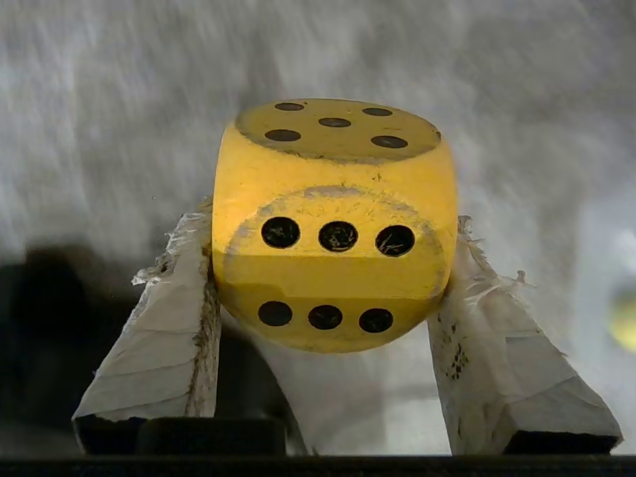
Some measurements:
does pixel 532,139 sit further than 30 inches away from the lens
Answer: no
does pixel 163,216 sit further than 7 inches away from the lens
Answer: yes
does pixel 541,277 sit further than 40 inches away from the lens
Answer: no
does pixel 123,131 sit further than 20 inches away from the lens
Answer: no
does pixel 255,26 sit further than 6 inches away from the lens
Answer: yes
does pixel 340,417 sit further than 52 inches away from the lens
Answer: no
